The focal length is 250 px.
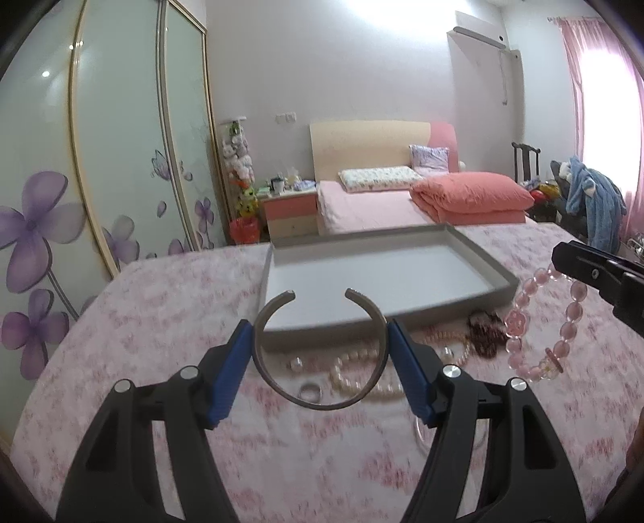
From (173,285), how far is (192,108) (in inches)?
71.54

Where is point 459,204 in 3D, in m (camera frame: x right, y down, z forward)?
(0.722, -0.303, 1.125)

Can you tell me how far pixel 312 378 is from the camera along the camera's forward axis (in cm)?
21.5

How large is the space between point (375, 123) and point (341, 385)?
7.592 ft

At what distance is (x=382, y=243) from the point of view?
421 mm

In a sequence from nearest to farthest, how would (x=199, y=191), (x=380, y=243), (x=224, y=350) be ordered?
(x=224, y=350) → (x=380, y=243) → (x=199, y=191)

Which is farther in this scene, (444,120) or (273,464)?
(444,120)

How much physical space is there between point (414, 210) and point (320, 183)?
0.983 metres

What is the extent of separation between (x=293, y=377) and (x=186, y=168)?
5.576 feet

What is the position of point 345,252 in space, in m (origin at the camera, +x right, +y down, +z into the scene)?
(0.040, -0.018, 0.415)

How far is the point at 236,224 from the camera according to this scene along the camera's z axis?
201.6 centimetres

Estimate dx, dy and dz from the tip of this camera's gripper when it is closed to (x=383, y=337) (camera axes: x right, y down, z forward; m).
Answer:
(0.031, 0.002, -0.016)

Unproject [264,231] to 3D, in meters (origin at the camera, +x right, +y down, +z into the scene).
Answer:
(-0.518, -0.282, 2.202)

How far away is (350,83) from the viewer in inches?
72.02

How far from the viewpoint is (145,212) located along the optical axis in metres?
1.017

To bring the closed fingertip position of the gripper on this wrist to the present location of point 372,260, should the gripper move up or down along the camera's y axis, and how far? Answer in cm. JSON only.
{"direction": "up", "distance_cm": 3.7}

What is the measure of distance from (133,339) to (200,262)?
0.710ft

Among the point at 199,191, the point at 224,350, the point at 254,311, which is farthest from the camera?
the point at 199,191

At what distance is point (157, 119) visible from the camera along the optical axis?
105.3 centimetres

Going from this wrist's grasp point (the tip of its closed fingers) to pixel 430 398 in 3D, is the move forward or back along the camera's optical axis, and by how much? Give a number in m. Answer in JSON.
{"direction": "back", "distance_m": 0.065}

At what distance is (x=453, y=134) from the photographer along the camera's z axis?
6.651ft

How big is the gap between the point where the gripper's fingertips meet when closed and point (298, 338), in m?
0.115

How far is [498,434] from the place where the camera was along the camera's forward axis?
0.050m

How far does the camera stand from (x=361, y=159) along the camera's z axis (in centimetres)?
212.5

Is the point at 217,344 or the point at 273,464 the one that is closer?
the point at 273,464

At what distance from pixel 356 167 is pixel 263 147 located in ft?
2.875

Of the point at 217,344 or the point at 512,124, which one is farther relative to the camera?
the point at 512,124
